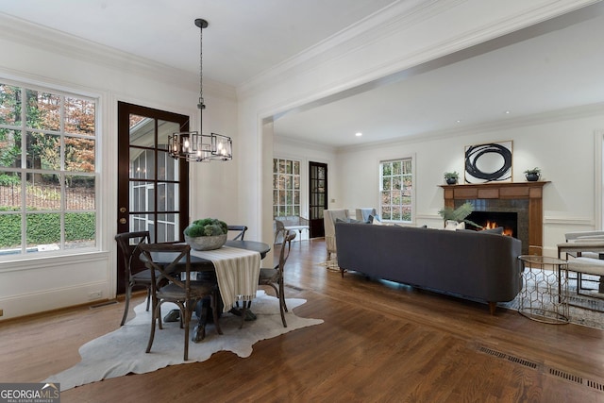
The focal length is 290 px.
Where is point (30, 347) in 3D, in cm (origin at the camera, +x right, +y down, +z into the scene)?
(-214, 115, 230)

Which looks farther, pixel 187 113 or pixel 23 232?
pixel 187 113

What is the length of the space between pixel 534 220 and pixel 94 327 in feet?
24.1

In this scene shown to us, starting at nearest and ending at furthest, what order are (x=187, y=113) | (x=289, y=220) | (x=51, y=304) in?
(x=51, y=304) < (x=187, y=113) < (x=289, y=220)

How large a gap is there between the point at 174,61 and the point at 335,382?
151 inches

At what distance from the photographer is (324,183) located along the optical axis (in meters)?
9.24

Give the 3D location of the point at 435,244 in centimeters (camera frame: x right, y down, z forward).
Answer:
(154, 50, 337)

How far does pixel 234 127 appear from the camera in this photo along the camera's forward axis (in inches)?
179

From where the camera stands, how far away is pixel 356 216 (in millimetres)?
7605

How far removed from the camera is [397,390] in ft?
5.93

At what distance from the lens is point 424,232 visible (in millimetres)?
3451

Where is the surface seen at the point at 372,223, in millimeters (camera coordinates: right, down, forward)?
(1079, 333, 4480)

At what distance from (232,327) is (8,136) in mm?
2947

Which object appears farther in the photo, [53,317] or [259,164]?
[259,164]

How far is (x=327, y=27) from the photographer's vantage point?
9.61 feet

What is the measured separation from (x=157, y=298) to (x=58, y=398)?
2.44 feet

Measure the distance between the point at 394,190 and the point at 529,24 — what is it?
6.40 m

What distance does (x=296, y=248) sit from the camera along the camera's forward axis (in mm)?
7000

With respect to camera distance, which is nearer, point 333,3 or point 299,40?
point 333,3

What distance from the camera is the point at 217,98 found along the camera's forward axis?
4.35 metres

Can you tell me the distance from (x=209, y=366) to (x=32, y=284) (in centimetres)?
230

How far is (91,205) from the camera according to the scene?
3375mm

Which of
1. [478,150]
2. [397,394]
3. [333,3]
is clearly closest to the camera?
[397,394]
